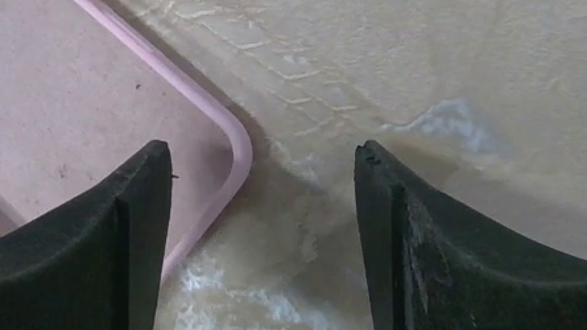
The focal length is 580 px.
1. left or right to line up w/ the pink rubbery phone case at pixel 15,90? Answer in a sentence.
To grasp the pink rubbery phone case at pixel 15,90, the jaws have to slide left.
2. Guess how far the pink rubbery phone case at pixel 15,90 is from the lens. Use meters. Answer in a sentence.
Measured from the camera, the pink rubbery phone case at pixel 15,90 is 0.182 meters away.
